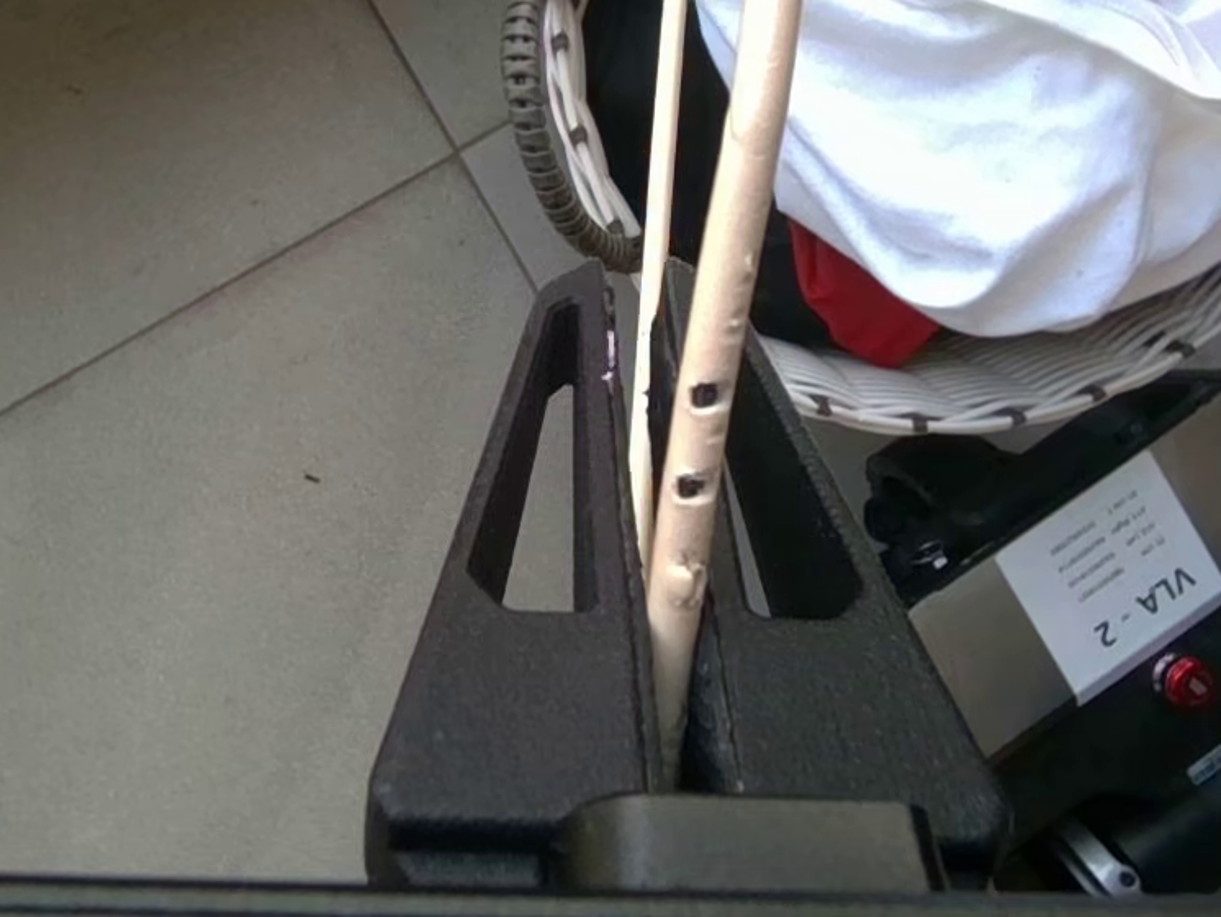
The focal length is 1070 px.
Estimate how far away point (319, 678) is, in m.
0.785
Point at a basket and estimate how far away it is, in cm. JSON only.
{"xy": [982, 387], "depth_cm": 49.4}
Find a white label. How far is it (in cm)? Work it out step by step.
Location: (1113, 575)
Edges: (1036, 628), (1191, 523)
Size in pixels = √((1191 - 1036)² + (628 - 523)²) = 187 px
Real size ≈ 10.5 cm
Depth = focal length · real size / size in pixels = 1070 · 10.5 / 187 = 60.1 cm
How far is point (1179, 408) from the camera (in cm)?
58.2
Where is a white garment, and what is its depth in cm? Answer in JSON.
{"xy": [1105, 43], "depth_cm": 37.9}
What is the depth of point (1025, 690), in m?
0.570
